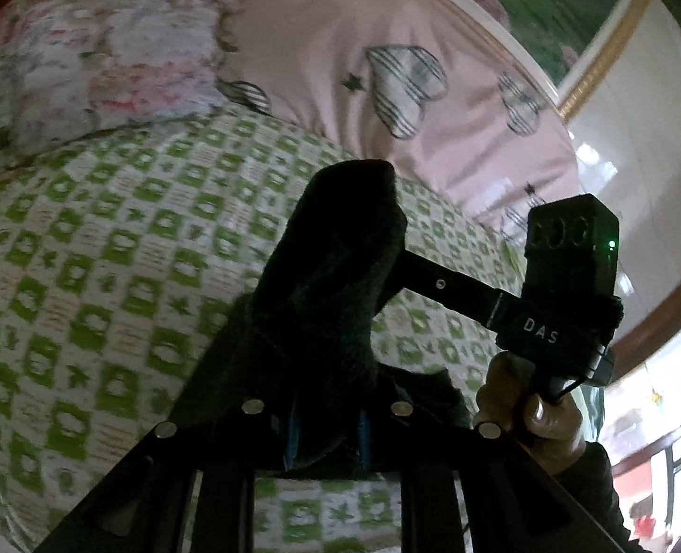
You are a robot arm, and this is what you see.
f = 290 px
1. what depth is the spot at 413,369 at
About 333 mm.
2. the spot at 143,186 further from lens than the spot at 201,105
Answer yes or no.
No.
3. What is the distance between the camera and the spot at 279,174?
About 426 mm.
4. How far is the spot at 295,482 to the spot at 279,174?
About 409 mm.
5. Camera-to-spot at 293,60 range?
About 420 mm.
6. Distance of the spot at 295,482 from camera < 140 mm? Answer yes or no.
No.
